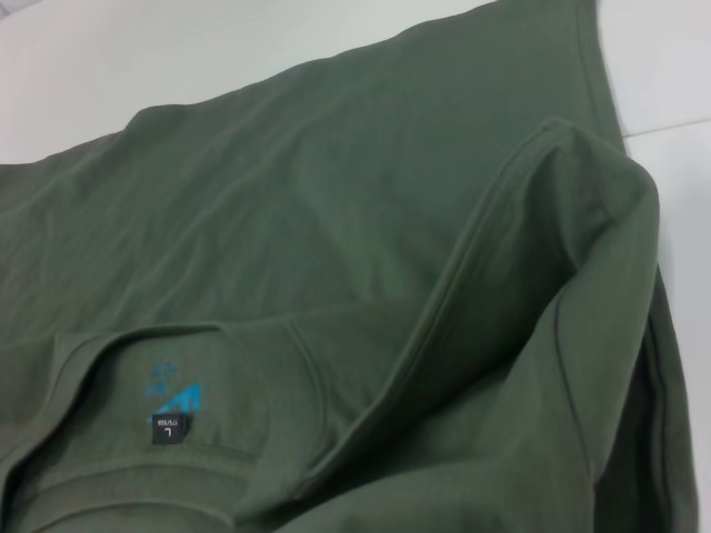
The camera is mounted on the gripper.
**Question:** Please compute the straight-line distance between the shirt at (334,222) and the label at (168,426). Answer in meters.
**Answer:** 0.139 m

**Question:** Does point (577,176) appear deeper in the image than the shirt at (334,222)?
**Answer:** No

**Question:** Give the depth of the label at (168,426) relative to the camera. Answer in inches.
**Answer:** 12.5 in

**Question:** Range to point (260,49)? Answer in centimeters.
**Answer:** 59.1 cm

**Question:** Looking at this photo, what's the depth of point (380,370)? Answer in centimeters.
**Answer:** 28.8 cm

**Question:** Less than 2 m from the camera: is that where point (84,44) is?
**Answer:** Yes

